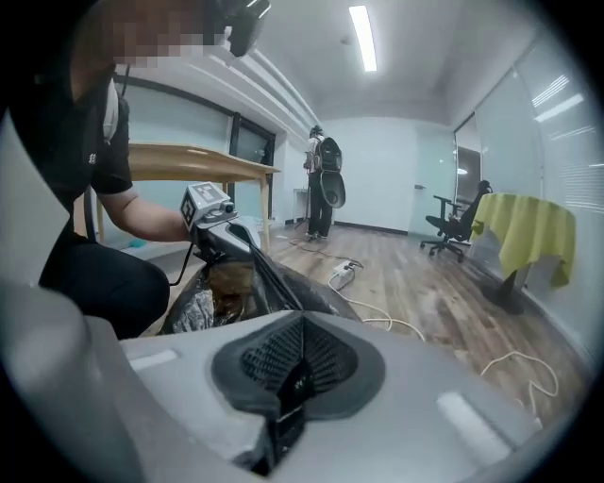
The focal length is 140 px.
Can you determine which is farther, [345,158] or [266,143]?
[345,158]

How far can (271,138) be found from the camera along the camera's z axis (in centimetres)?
239.6

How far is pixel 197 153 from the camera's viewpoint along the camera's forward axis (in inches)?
23.64

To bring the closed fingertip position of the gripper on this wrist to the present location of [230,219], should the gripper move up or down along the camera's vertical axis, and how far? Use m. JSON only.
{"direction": "up", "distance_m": 0.100}

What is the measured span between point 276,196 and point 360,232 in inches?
71.45

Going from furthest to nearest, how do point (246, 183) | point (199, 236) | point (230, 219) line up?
point (246, 183), point (230, 219), point (199, 236)

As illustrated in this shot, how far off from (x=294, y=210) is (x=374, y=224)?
1.804 meters

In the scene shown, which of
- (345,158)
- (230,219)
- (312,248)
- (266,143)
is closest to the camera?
(230,219)

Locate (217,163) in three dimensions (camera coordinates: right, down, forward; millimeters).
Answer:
(-545, -494, 753)

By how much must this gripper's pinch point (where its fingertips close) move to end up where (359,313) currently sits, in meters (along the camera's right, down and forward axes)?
(0.266, 0.284, 0.488)

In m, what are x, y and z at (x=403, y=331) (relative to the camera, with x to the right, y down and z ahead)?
(0.425, 0.384, 0.468)

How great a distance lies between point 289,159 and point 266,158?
45.3 cm

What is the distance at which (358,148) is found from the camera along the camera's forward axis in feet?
8.789

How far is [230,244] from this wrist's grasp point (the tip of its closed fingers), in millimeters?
180

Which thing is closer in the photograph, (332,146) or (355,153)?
(332,146)

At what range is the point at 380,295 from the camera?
2.396 ft

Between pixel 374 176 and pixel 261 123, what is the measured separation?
2425mm

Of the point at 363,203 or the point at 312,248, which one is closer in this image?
the point at 312,248

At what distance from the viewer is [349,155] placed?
9.160ft

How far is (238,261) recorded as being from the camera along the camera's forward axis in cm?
23.5

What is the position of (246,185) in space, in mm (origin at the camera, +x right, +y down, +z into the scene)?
(-953, -944, 2202)

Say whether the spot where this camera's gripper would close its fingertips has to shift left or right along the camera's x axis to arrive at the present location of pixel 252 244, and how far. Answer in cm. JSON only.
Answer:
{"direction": "left", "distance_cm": 8.9}

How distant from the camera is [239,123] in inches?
66.54

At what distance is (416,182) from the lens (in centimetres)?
231.1

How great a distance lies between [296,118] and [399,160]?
2.230 metres

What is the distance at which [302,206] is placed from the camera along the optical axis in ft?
11.222

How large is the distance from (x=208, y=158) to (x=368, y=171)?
2.995m
